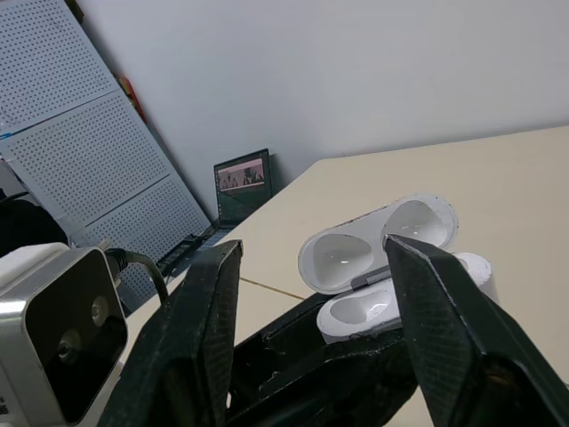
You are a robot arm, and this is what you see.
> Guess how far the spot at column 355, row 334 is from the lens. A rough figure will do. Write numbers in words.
Ninety-six millimetres.
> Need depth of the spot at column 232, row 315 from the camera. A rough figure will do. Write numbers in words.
Eighty-three millimetres.
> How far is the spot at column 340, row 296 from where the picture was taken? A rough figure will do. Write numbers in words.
One hundred eight millimetres.
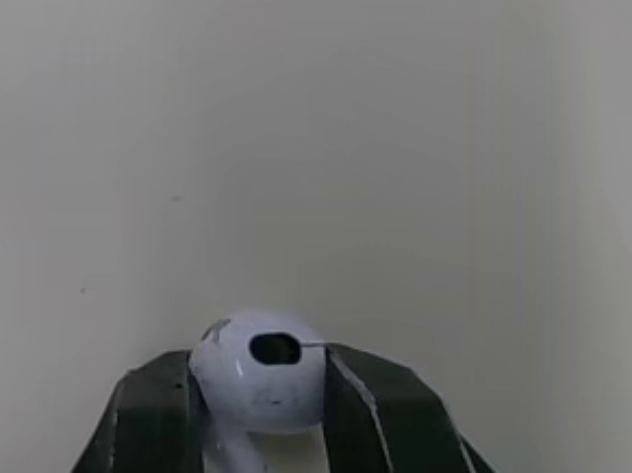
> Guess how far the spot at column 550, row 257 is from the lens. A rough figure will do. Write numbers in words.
One hundred twenty-three millimetres.
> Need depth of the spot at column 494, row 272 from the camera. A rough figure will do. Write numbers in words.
One hundred twenty millimetres.
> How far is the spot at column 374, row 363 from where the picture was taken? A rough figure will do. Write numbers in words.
Ninety-one millimetres.
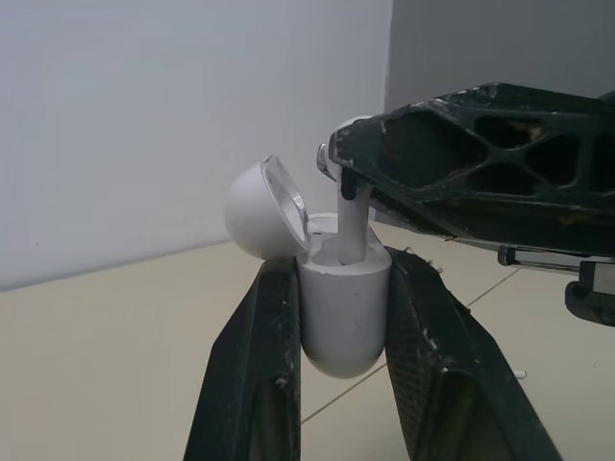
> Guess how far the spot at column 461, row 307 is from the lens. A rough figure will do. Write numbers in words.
Sixty-nine millimetres.
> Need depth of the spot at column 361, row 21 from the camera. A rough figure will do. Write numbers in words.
Seven hundred eighty-seven millimetres.
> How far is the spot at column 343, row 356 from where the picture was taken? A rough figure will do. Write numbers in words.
Eighty-one millimetres.
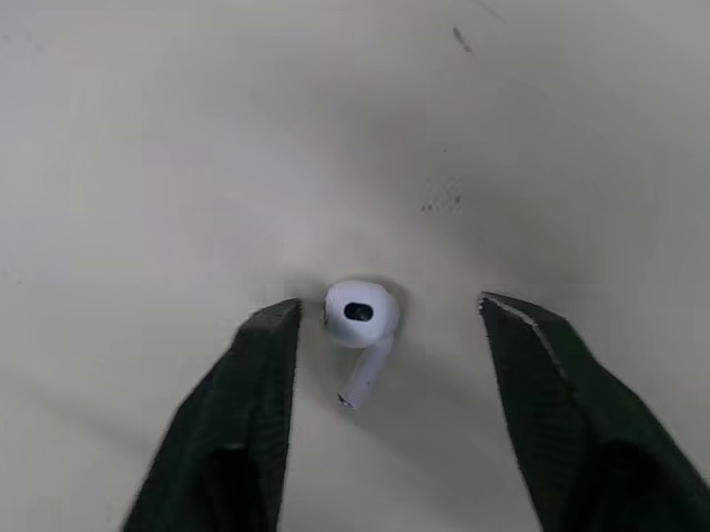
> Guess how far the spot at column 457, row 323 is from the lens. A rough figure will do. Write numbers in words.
One hundred six millimetres.
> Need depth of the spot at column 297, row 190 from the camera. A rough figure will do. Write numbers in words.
One hundred millimetres.
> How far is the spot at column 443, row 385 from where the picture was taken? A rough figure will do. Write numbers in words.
One hundred eight millimetres.
